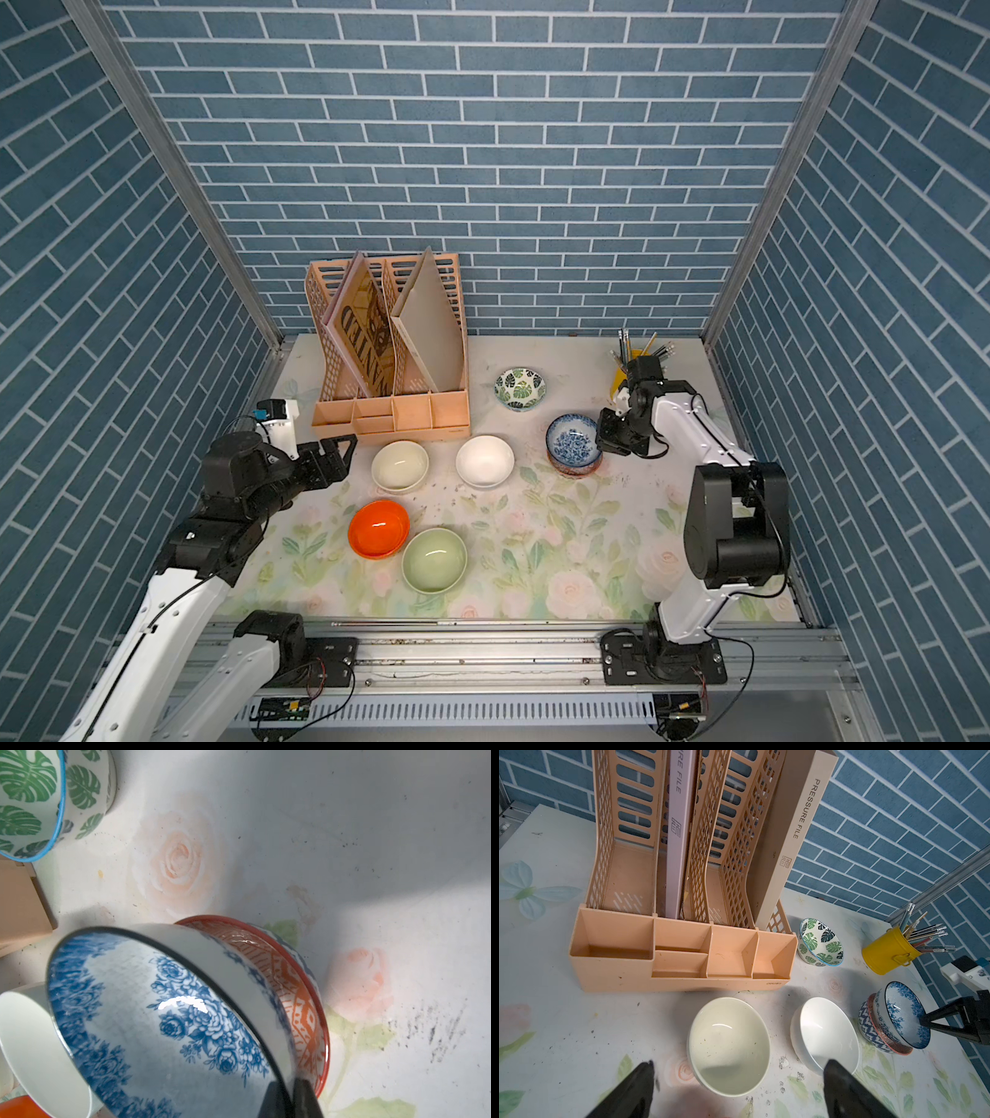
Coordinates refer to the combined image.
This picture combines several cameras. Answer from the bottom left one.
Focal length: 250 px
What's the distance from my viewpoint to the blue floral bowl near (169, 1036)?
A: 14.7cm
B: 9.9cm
A
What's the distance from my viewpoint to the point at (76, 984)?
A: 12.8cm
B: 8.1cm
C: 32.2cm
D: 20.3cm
A
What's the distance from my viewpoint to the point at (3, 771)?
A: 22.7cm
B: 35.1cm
A
